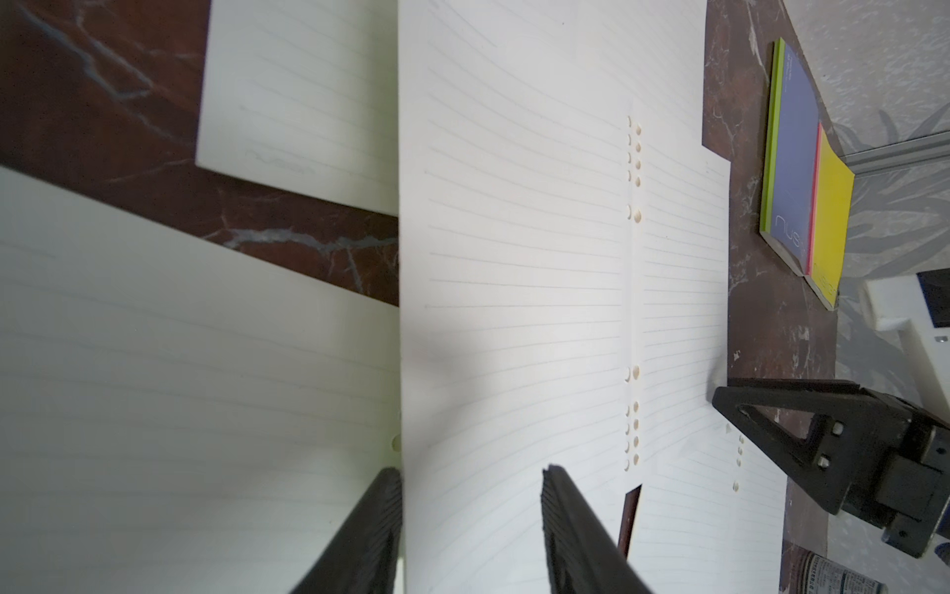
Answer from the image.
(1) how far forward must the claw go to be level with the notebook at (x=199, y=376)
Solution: About 0.8 cm, forward only.
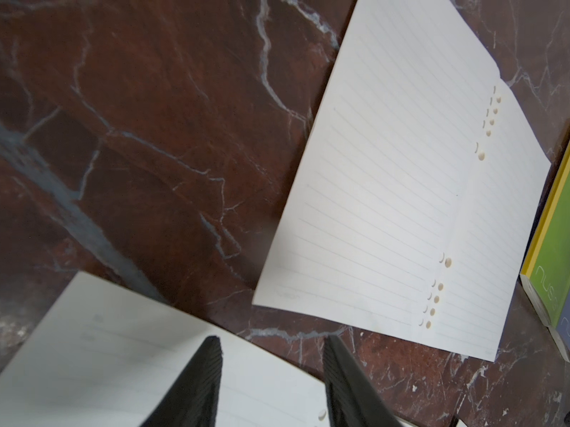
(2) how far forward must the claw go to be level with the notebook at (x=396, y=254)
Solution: About 6.9 cm, forward only.
